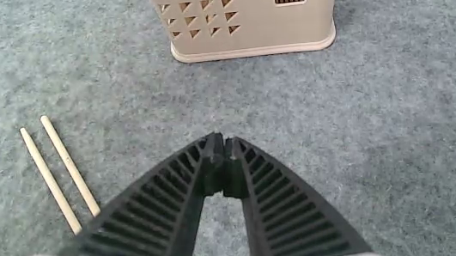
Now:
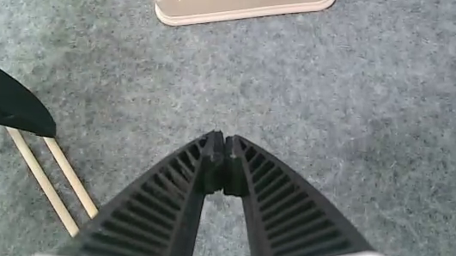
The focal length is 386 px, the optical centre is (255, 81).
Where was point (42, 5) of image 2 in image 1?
[68, 44]
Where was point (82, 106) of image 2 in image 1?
[100, 134]
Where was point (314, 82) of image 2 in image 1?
[315, 114]
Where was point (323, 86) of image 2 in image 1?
[323, 117]
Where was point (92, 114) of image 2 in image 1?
[110, 141]
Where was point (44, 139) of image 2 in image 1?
[64, 163]
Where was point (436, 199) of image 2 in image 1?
[430, 221]
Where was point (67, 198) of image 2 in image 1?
[84, 219]
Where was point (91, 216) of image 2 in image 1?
hidden
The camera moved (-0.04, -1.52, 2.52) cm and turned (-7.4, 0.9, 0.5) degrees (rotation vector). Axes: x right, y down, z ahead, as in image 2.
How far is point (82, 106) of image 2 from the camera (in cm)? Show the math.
In image 1: (100, 134)
Lens distortion: small
Corrected for the turn = (100, 134) rotated by (7.4, -0.9, -0.5) degrees = (95, 85)
Disparity in y = 85 − 106 = -21 px
Pixels from centre = 85 − 81 = 4 px
Depth = (focal length × move down − pixels from centre × move ahead) / disparity = (386 × (-1.52) − 4 × 2.52) / (-21) = (-586.72 − 10.08) / (-21) = -596.8 / (-21) = 28.4 cm
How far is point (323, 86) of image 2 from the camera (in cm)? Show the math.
In image 1: (323, 117)
Lens distortion: small
Corrected for the turn = (323, 117) rotated by (7.4, -0.9, -0.5) degrees = (317, 66)
Disparity in y = 66 − 86 = -20 px
Pixels from centre = 66 − 81 = -15 px
Depth = (focal length × move down − pixels from centre × move ahead) / disparity = (386 × (-1.52) − (-15) × 2.52) / (-20) = (-586.72 − (-37.8)) / (-20) = -548.92 / (-20) = 27.4 cm
